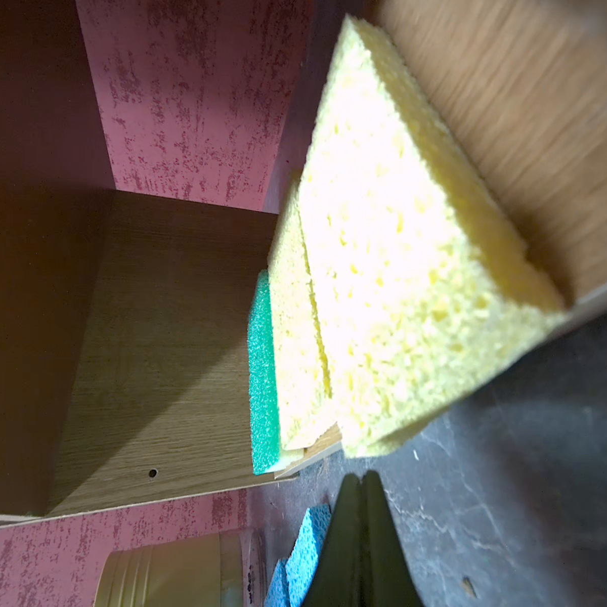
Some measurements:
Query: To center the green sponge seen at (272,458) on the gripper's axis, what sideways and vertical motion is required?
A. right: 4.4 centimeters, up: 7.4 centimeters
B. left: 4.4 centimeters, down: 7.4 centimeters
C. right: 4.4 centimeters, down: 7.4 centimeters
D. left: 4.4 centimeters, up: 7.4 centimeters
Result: B. left: 4.4 centimeters, down: 7.4 centimeters
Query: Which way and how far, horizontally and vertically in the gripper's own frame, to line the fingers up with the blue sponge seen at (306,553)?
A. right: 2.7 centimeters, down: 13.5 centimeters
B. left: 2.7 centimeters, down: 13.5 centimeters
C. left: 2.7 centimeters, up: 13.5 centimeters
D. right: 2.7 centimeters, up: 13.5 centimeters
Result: B. left: 2.7 centimeters, down: 13.5 centimeters
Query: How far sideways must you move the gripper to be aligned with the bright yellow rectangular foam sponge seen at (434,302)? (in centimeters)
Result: right: 1.7 centimeters
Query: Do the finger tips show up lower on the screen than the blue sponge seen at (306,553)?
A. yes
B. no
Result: B. no
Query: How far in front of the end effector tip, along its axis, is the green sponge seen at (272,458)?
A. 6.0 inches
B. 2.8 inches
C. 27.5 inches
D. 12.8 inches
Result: B. 2.8 inches
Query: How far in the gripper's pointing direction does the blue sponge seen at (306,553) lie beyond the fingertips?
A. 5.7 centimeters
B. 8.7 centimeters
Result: A. 5.7 centimeters
